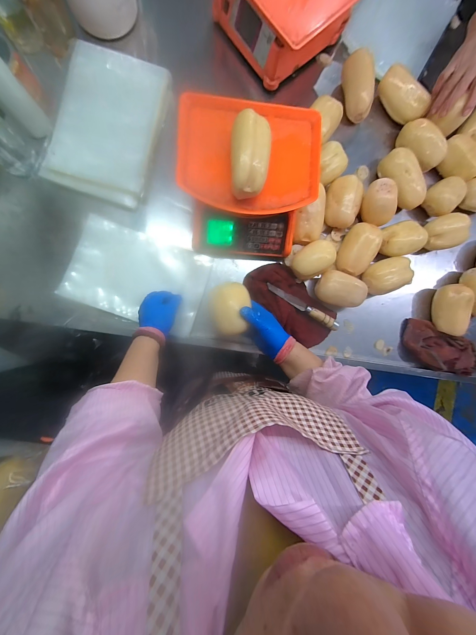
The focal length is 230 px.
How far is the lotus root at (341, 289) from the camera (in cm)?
58.4
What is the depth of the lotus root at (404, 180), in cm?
59.1
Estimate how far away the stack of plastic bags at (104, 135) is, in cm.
52.2
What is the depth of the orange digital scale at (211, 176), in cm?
52.1
